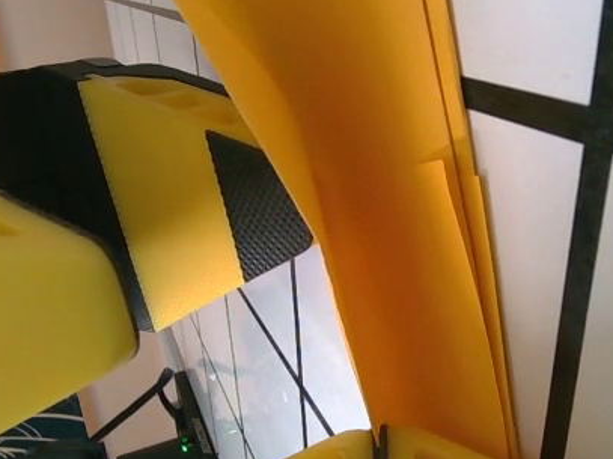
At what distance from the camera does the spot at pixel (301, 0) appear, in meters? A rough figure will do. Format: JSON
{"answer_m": 0.09}
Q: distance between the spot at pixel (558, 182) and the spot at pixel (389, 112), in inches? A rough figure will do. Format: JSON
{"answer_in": 1}
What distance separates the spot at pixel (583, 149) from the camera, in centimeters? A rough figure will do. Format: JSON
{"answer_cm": 6}
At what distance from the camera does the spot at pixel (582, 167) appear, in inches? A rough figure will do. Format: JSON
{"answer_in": 2}
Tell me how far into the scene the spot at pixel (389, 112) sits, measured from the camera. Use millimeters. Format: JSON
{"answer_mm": 84}
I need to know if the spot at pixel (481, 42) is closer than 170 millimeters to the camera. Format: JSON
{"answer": true}
